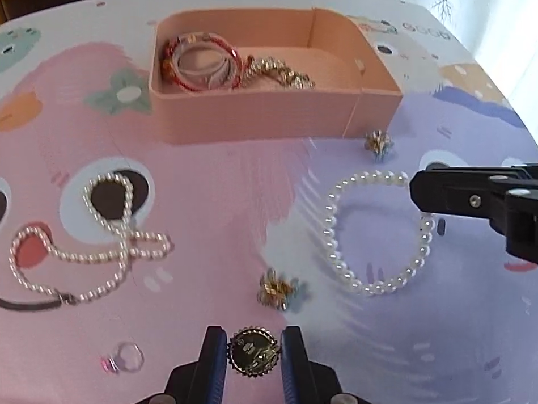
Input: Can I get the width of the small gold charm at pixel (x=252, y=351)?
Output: 19 mm
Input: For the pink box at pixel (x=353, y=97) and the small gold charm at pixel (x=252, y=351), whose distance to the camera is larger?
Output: the pink box
